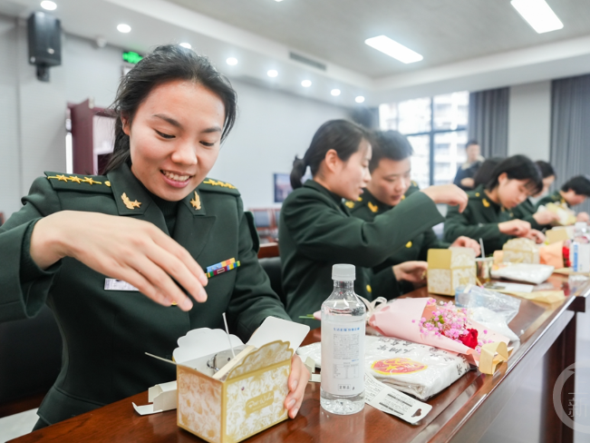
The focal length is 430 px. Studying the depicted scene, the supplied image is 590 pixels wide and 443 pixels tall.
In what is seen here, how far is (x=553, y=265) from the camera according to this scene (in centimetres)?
188

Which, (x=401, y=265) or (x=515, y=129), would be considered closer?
(x=401, y=265)

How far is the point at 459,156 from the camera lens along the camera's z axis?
8221mm

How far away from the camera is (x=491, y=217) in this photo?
2.72 meters

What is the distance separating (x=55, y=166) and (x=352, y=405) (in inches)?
198

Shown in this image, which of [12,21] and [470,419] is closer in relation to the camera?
[470,419]

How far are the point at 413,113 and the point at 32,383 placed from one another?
8.60m

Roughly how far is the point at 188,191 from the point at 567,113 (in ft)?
24.8

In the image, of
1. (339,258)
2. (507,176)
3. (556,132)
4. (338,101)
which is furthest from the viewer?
(338,101)

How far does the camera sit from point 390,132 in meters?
1.83

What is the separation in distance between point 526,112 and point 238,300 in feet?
24.9

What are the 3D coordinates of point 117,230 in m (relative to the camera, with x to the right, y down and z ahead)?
(-0.20, 0.01, 0.49)

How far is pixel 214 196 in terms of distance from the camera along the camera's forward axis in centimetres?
107

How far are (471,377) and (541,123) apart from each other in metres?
7.58

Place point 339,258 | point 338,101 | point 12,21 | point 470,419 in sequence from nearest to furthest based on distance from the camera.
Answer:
1. point 470,419
2. point 339,258
3. point 12,21
4. point 338,101

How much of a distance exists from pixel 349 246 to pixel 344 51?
556 centimetres

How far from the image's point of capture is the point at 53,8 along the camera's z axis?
4.25 meters

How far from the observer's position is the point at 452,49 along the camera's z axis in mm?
6056

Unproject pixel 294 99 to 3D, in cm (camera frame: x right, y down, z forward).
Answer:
(-1, -217, 767)

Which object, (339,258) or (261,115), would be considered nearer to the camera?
(339,258)

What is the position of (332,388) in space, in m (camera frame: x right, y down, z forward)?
(0.05, 0.24, 0.62)

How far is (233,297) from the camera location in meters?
1.03

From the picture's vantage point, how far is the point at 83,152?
15.7ft
